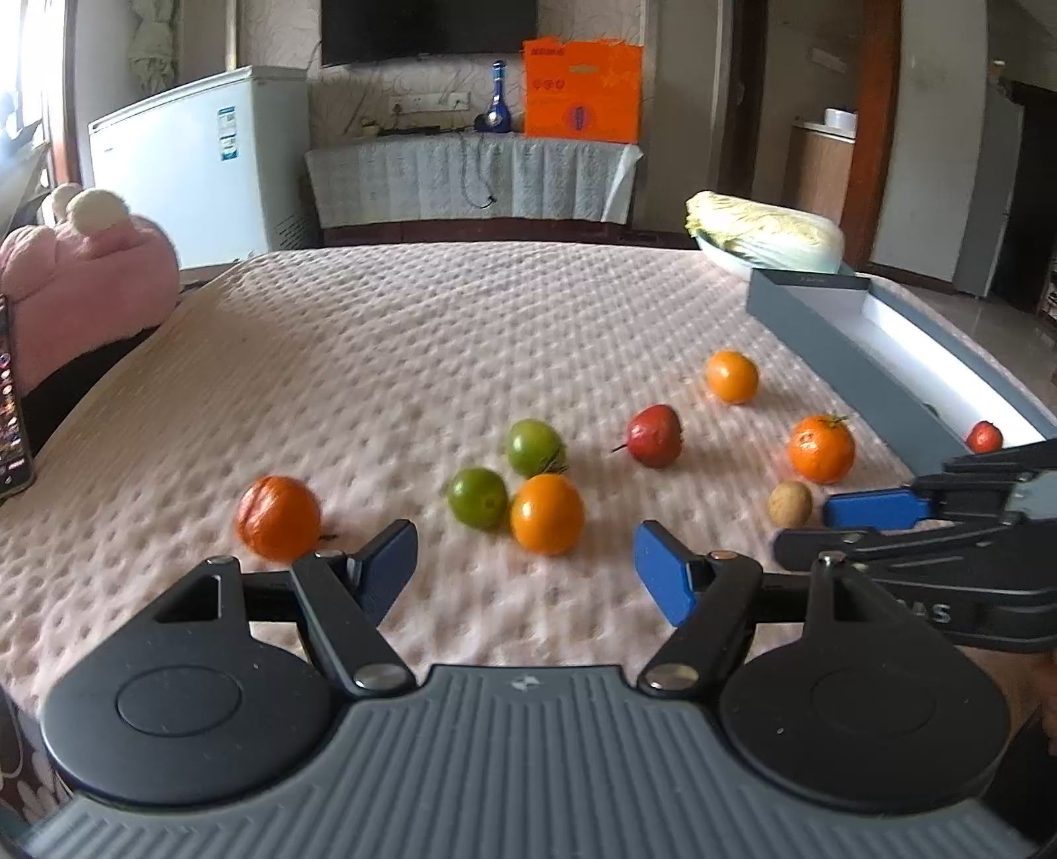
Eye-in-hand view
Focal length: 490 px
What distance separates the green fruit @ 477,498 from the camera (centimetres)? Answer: 20.7cm
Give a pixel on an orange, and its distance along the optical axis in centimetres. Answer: 547,513, 19.3cm
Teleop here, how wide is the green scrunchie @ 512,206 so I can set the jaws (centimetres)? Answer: I don't see a green scrunchie.
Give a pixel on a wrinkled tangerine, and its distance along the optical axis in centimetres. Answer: 279,517, 18.1cm
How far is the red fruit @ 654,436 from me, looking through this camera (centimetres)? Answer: 23.9cm
